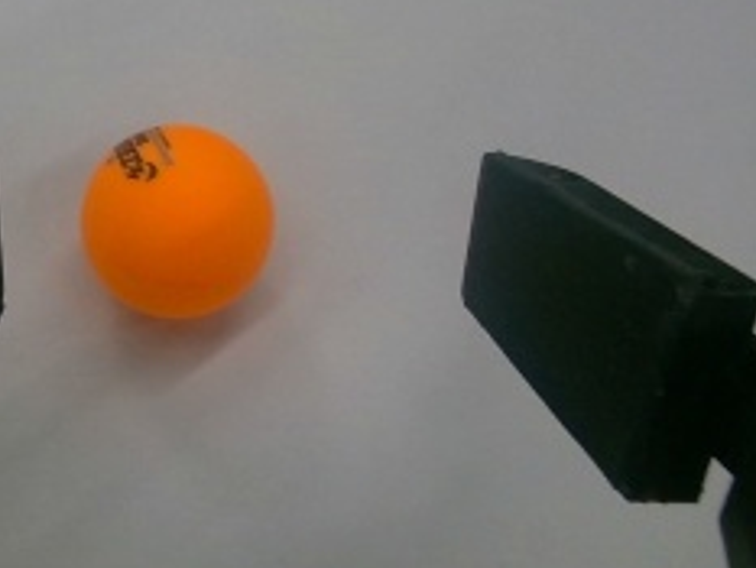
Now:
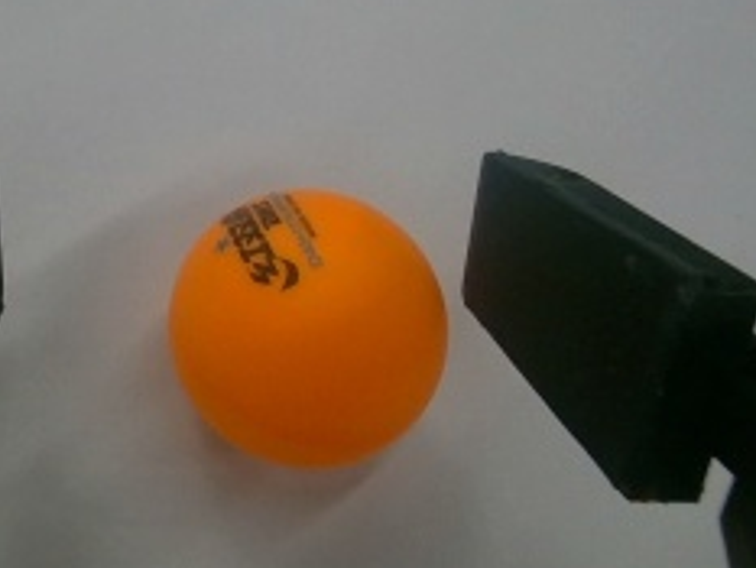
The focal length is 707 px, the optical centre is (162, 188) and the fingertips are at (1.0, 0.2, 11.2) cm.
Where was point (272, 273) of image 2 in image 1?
[140, 171]
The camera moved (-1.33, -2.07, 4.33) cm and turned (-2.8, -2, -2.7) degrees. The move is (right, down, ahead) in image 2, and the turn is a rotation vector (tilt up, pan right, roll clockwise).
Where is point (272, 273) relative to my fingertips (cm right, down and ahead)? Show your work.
Match in image 1: (140, 171)
Lens distortion: small
Corrected for the turn = (140, 171) rotated by (2.8, 2, 2.7) degrees = (166, 136)
Parallax in y = 136 − 273 = -137 px
Pixels from centre = 136 − 188 = -52 px
Depth = (focal length × move down − pixels from centre × move ahead) ÷ parallax = (707 × (-2.07) − (-52) × 4.33) ÷ (-137) = (-1463.49 − (-225.16)) ÷ (-137) = -1238.33 ÷ (-137) = 9.0 cm
Right of the camera = (x − centre x) × depth ÷ focal length = (272 − 162) × 9.0 ÷ 707 = 1.4 cm
Down from the camera = (y − centre y) × depth ÷ focal length = (273 − 188) × 9.0 ÷ 707 = 1.1 cm
Offset = (right, down, depth) − fingertips = (1.4, 1.1, 9.0) − (1.0, 0.2, 11.2) = (0.4, 0.9, -2.2) cm
Between the fingers? yes
